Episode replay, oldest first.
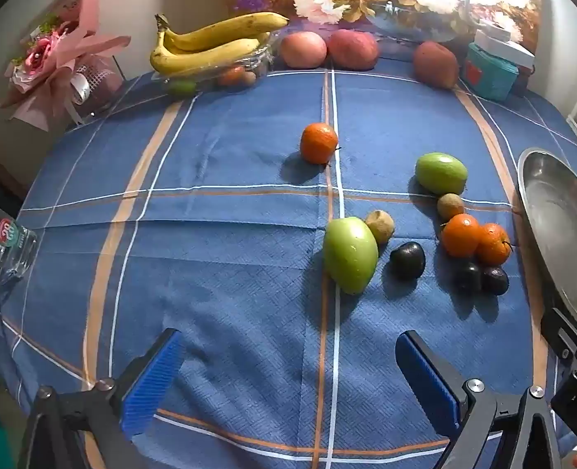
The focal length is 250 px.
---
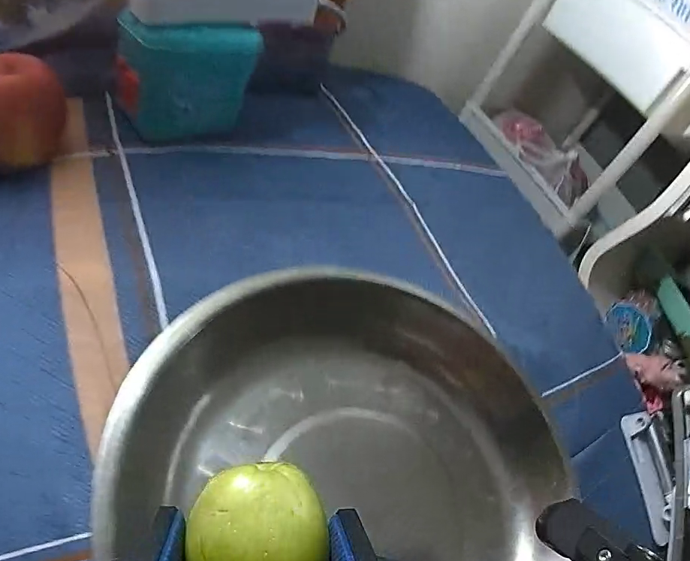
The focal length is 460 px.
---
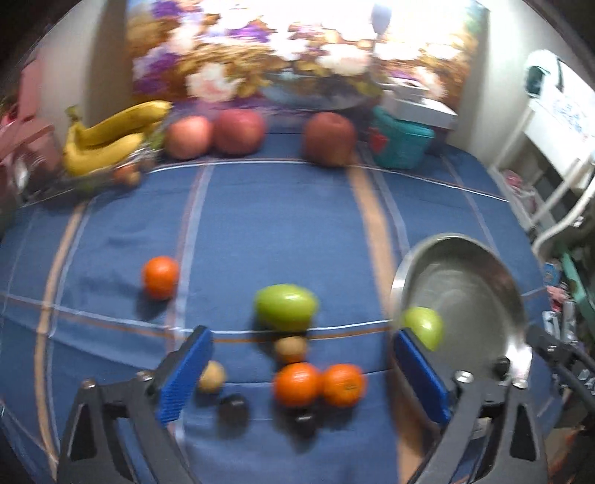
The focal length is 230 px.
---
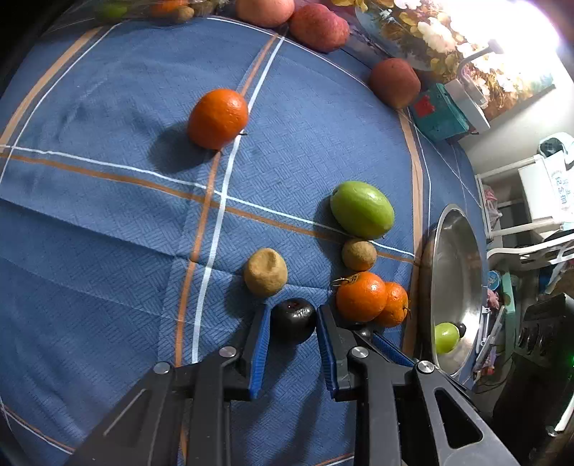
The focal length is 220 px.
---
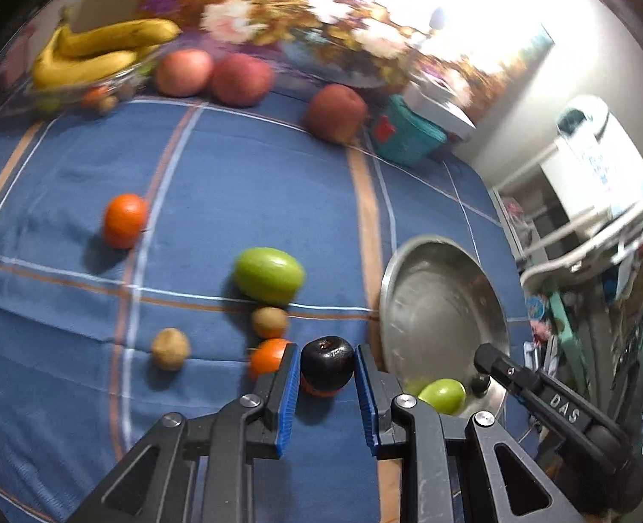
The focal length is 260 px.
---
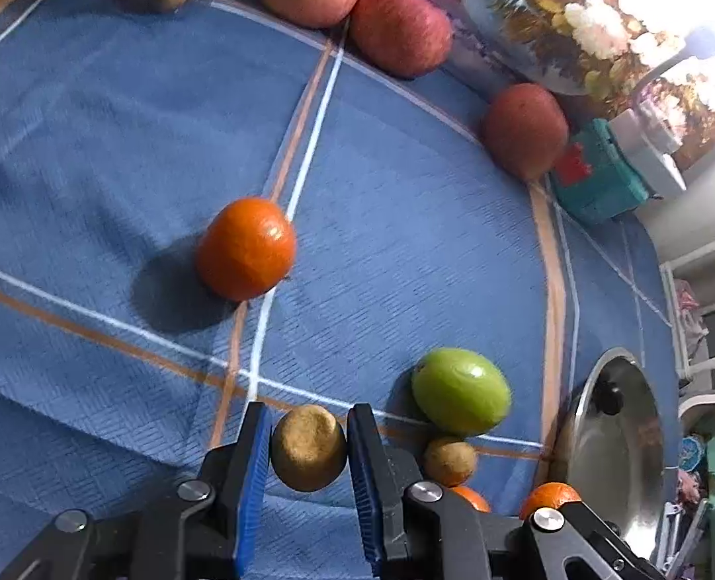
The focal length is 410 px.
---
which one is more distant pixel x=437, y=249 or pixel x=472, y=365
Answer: pixel x=437, y=249
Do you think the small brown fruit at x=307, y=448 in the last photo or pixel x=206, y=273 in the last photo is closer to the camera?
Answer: the small brown fruit at x=307, y=448 in the last photo
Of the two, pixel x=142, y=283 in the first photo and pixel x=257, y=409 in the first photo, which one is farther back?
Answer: pixel x=142, y=283 in the first photo
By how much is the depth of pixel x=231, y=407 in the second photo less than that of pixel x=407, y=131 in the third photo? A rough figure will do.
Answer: 7 cm
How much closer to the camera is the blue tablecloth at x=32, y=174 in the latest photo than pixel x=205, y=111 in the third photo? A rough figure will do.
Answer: 16 cm
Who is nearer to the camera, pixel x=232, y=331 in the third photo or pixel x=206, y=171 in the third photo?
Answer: pixel x=232, y=331 in the third photo
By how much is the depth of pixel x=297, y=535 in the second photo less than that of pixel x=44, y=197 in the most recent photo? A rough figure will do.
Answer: 3 cm
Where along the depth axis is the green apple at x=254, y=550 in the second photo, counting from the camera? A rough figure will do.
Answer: 9 cm
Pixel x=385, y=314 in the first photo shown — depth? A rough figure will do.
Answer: 17 cm
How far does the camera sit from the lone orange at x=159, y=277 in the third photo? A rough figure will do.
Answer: 17 cm
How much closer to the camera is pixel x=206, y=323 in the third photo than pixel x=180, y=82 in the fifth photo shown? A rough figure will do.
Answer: 4 cm
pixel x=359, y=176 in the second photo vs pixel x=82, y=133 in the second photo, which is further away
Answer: pixel x=359, y=176 in the second photo
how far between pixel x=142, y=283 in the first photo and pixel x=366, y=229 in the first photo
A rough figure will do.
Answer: 19 cm
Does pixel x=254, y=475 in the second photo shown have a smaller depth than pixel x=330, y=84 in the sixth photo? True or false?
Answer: true
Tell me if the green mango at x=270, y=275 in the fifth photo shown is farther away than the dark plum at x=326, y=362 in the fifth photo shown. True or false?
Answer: true
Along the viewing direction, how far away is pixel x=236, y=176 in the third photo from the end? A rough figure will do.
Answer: 13 cm
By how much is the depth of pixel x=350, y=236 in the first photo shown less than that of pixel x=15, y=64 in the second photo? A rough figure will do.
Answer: 4 cm
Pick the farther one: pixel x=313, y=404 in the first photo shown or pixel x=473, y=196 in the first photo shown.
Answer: pixel x=473, y=196 in the first photo shown
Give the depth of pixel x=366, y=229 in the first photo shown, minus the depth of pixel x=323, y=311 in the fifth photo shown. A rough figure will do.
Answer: -4 cm
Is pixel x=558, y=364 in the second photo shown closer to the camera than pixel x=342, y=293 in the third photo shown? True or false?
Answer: false
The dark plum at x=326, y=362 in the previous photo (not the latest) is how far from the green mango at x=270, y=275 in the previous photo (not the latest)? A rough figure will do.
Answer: 8 cm
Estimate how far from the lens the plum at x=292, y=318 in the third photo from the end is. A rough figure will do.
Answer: 12 cm
